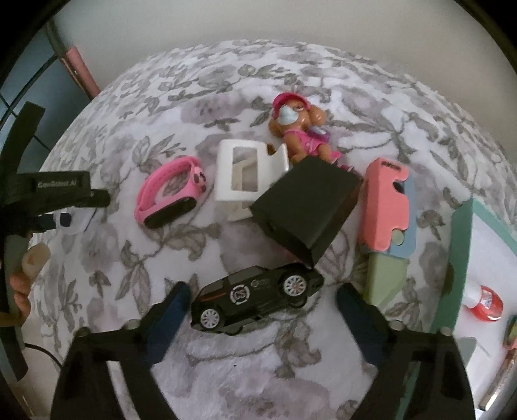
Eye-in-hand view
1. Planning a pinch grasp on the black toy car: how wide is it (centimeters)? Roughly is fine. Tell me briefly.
Close to 3 centimeters.
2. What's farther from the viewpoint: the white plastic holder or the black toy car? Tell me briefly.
the white plastic holder
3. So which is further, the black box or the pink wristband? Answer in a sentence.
The pink wristband is further.
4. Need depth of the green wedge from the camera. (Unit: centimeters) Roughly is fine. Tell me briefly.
Around 10 centimeters.
